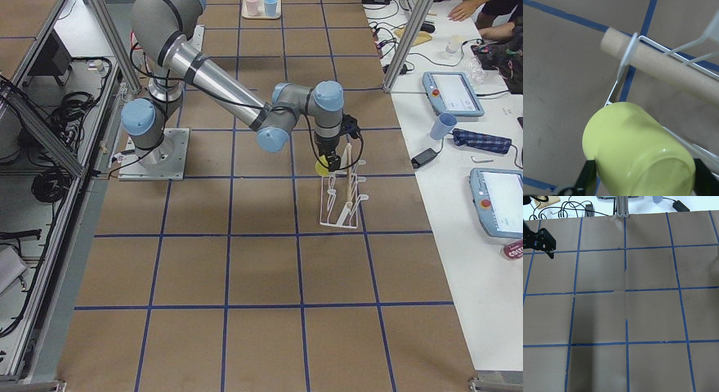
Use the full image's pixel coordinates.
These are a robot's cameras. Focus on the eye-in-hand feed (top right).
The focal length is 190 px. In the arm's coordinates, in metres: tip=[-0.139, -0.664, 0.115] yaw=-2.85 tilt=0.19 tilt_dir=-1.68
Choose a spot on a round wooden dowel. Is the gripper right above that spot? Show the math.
Round wooden dowel: pixel (680, 77)
Going straight down, the gripper lands at: (642, 166)
Gap right in the picture ~ 0.014 m
Gap up in the picture ~ 0.065 m
Picture right, in the arm's axes = (cos(yaw), sin(yaw)) = (cos(-2.85), sin(-2.85)) = (-0.958, -0.287)
Picture up, in the arm's axes = (-sin(yaw), cos(yaw)) = (0.287, -0.958)
Move = gap right * picture right + gap up * picture up = 0.014 * (-0.958, -0.287) + 0.065 * (0.287, -0.958) = (0.005, -0.066) m
Target = tip + move = (-0.139, -0.664) + (0.005, -0.066) = (-0.134, -0.730) m
Length of the move = sqrt(0.005**2 + (-0.066)**2) = 0.066 m
Lined up (within 0.02 m)? 0.066 >= 0.02, so no
